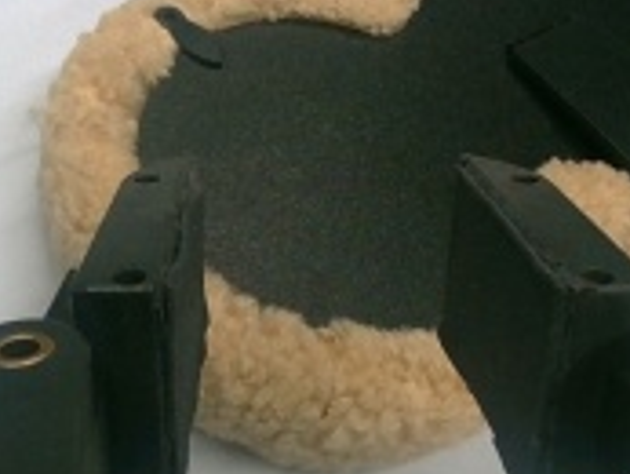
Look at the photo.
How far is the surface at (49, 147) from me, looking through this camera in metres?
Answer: 0.164 m.
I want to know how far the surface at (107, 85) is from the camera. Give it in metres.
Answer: 0.172 m.
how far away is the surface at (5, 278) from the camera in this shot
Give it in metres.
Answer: 0.167 m.
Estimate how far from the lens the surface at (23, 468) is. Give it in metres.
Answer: 0.061 m.
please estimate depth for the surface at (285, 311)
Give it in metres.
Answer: 0.152 m.
